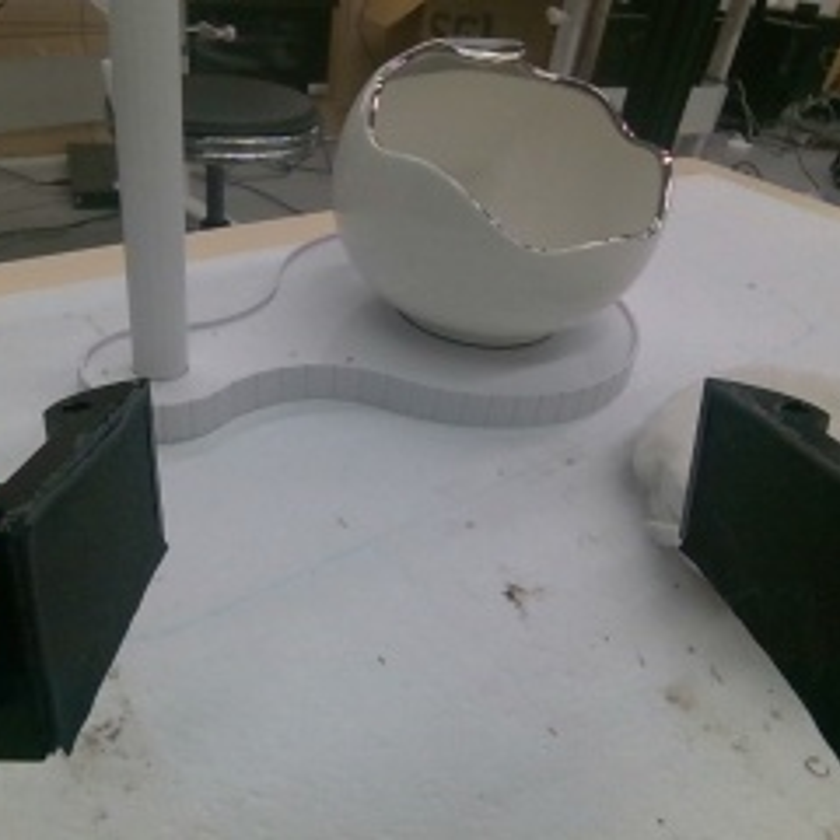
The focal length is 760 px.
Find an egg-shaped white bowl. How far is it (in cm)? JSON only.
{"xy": [498, 183], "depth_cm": 35.5}
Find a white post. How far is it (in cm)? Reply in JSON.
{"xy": [141, 82], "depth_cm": 21.6}
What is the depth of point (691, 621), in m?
0.225
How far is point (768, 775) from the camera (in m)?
0.186
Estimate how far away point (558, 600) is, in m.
0.226
